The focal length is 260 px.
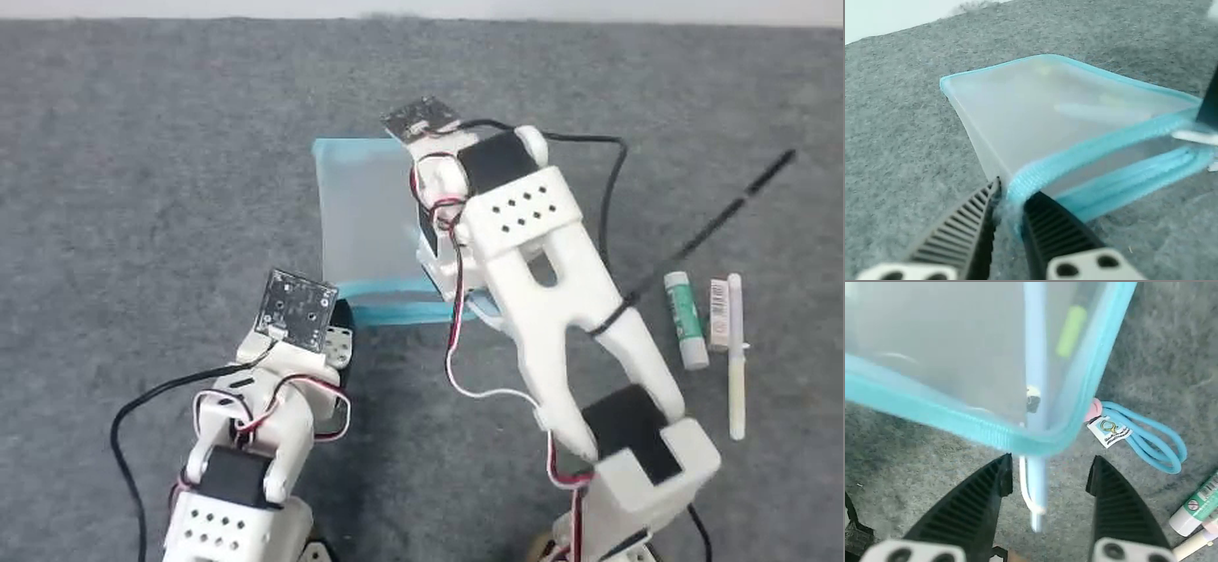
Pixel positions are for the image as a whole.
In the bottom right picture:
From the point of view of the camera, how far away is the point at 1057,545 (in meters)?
0.270

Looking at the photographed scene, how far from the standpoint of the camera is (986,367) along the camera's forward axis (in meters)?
0.200

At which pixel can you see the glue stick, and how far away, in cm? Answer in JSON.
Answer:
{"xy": [1195, 506], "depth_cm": 23.7}

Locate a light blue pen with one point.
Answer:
(1034, 475)

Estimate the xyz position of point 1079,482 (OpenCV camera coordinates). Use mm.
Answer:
(39, 55, 241)

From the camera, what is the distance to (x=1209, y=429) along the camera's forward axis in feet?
0.718

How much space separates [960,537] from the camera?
82 mm

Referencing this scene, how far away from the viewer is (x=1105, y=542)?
7.7 cm

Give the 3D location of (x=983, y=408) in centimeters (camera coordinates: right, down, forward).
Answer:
(-4.3, -1.1, 21.2)

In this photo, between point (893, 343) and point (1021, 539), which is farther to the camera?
point (1021, 539)

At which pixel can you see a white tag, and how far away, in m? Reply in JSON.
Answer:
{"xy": [1109, 429], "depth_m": 0.220}

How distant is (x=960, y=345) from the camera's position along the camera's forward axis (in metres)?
0.194

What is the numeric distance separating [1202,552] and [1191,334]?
0.221 m

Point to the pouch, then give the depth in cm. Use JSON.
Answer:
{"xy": [933, 347], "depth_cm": 19.5}

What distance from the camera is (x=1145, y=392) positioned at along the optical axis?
8.16 inches

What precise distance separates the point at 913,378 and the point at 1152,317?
18.2cm

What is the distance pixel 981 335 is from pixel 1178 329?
141 millimetres

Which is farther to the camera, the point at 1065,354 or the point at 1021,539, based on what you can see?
the point at 1021,539

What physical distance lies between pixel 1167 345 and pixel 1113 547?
0.544ft

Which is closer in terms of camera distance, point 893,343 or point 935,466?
point 893,343

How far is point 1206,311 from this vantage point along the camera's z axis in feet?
0.597
